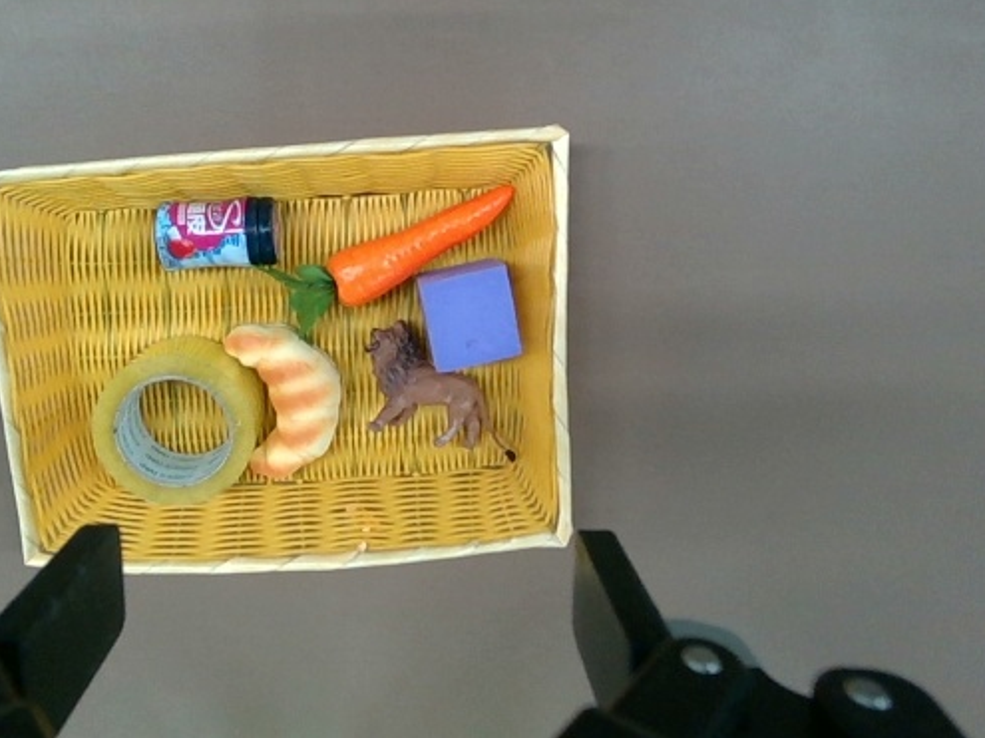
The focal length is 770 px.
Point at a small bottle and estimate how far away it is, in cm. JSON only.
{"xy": [231, 233], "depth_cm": 51.1}
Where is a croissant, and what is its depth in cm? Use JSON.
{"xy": [303, 378], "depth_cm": 54.0}
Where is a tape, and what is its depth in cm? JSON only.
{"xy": [170, 478], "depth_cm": 54.6}
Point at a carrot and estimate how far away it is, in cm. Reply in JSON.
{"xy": [369, 269], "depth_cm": 53.1}
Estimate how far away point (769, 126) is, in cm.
55.7
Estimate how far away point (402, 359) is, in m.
0.547
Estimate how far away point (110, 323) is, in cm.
56.9
